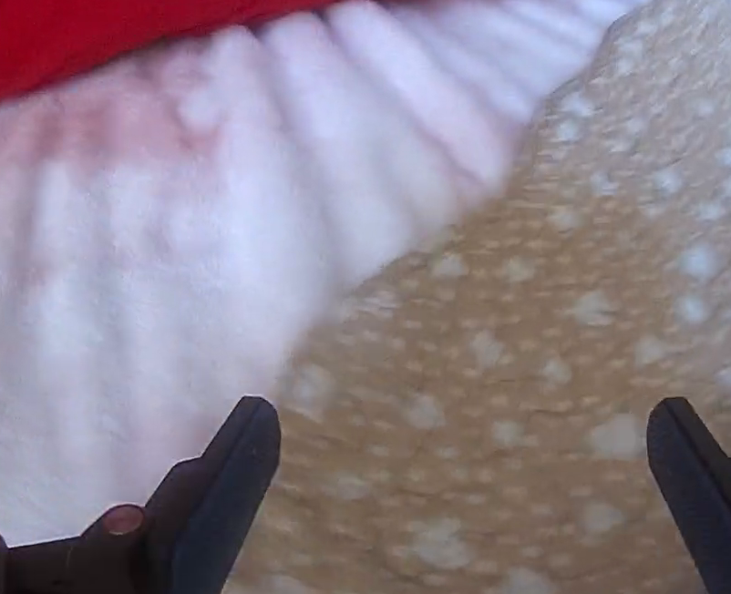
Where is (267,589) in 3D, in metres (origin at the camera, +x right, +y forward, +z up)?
(-0.026, 0.122, -0.071)

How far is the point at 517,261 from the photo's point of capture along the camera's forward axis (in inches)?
7.30

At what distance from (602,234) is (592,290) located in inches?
1.07

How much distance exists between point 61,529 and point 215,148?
151mm

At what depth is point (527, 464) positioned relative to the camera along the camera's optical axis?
147 millimetres

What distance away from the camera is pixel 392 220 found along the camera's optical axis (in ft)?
0.637

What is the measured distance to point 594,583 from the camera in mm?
128

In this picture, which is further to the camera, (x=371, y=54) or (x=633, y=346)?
(x=371, y=54)

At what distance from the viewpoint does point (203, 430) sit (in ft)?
0.494

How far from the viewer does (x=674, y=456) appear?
0.089m

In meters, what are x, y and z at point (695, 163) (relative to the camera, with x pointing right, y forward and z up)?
(0.160, 0.233, 0.064)

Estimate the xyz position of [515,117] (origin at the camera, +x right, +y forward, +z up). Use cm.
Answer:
(6.6, 23.4, 8.0)

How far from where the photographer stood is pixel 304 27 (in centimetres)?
25.5

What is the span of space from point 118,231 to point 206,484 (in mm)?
133

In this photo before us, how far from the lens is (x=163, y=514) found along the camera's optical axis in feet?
0.256

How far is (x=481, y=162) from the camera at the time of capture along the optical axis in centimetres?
21.2

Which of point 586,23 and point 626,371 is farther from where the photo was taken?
point 586,23

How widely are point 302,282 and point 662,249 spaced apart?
0.138m

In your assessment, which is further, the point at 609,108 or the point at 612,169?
the point at 609,108

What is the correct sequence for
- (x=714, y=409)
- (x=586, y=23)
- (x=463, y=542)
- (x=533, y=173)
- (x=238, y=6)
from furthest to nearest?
(x=586, y=23), (x=238, y=6), (x=533, y=173), (x=714, y=409), (x=463, y=542)

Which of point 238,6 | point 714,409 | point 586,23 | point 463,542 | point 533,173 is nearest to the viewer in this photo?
point 463,542

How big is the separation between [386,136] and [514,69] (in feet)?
0.306

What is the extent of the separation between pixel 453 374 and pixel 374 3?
0.202 m
